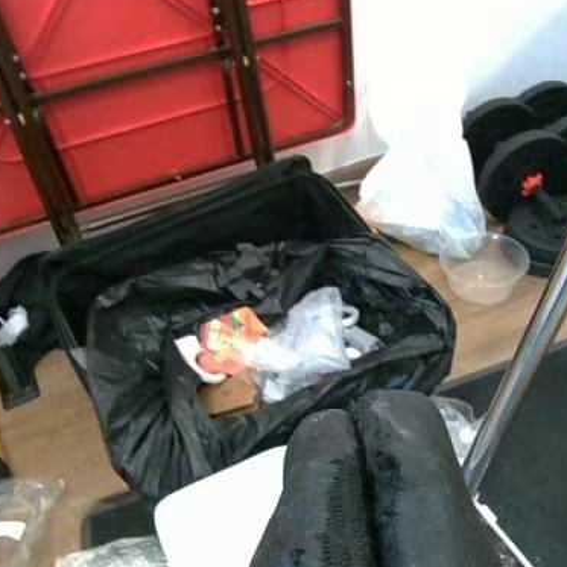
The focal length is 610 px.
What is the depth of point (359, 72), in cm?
132.8
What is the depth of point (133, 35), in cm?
103.4
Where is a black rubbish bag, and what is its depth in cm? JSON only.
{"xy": [163, 441], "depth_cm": 75.3}
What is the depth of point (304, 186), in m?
1.03
